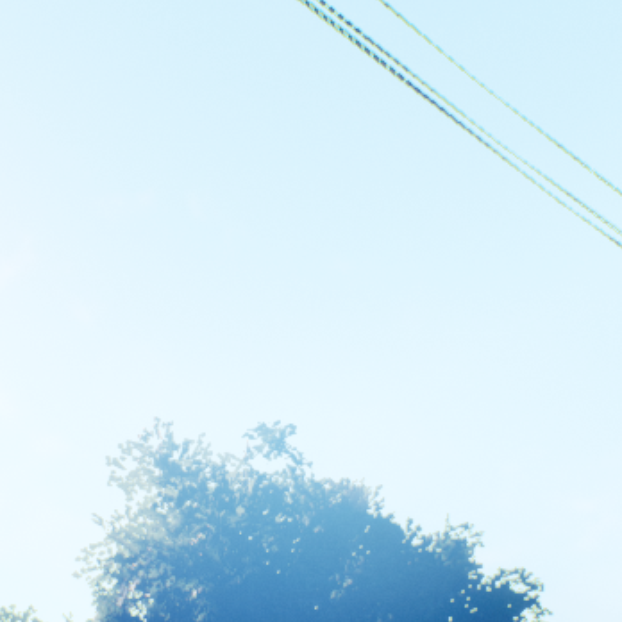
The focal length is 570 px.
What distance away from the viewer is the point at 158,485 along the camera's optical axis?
106 feet

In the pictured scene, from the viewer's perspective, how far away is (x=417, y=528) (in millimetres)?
35706

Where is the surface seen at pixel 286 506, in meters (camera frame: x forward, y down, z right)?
(36.54, 13.43, -1.68)

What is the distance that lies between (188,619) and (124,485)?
10.5m

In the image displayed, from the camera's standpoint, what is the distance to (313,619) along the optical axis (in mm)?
30827

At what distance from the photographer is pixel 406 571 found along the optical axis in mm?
35340

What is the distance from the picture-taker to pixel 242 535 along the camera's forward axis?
31349 millimetres

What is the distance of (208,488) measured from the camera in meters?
32.3

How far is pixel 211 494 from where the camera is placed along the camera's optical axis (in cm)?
3204

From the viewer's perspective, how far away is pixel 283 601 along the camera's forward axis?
32288 mm

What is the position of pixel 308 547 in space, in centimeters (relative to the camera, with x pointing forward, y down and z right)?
(2965, 1322, -18)

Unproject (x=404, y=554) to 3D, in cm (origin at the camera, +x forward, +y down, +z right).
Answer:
(3431, 1550, 574)

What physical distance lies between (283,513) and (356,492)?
576 cm

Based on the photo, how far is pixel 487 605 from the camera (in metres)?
34.1
